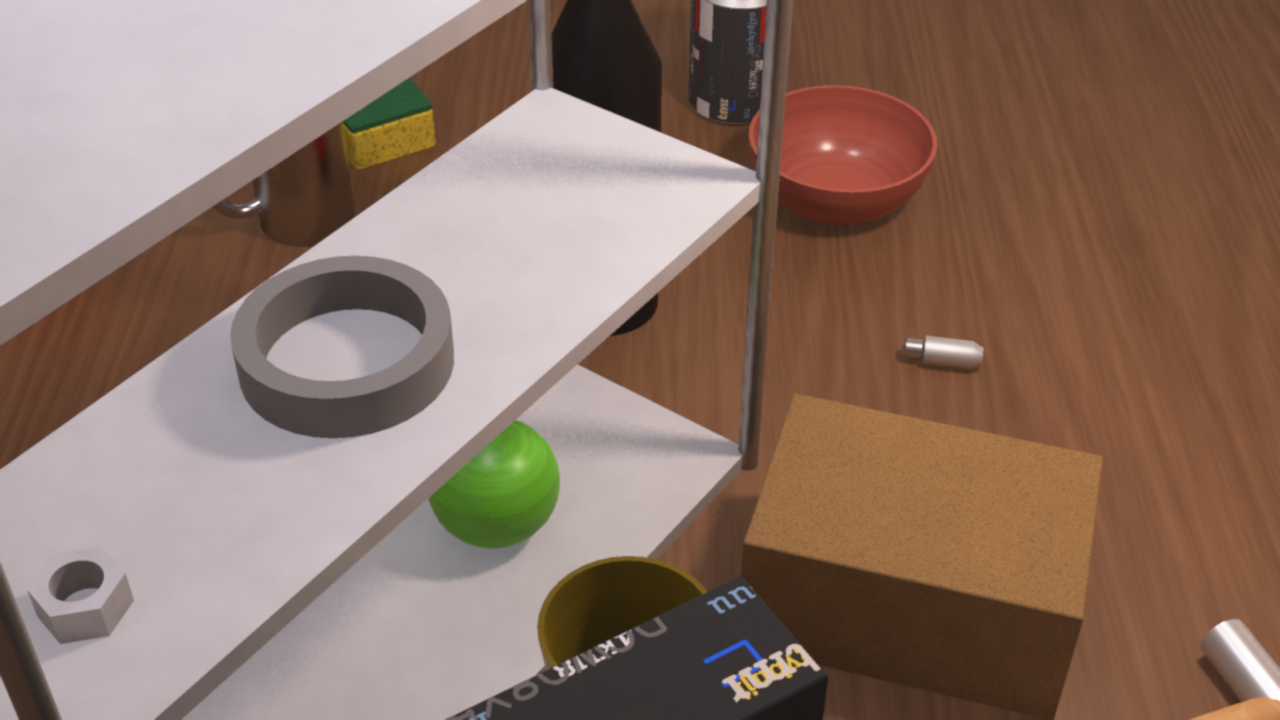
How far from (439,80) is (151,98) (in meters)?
0.792

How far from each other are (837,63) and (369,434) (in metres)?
0.743

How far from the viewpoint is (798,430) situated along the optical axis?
0.906 metres

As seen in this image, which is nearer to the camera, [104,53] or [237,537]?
[104,53]

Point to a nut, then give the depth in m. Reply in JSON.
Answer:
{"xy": [74, 579], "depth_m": 0.646}

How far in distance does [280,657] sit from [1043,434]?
48.3cm

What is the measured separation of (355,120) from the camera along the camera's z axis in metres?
1.211

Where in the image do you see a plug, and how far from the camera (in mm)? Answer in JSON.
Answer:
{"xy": [944, 352], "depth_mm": 1060}

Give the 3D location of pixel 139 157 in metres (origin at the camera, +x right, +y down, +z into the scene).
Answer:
(-0.159, -0.064, 0.520)

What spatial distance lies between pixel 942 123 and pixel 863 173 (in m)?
0.102

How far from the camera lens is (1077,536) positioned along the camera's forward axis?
84.9 centimetres

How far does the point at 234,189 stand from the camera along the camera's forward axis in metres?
0.527

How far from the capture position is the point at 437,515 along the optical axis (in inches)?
36.02

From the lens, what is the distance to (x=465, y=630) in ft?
2.934

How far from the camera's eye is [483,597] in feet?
2.990

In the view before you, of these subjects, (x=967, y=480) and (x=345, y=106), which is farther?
(x=967, y=480)

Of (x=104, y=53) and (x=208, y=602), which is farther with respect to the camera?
(x=208, y=602)

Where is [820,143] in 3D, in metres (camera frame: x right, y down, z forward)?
(0.136, -0.163, 1.234)

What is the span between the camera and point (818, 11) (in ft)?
4.622
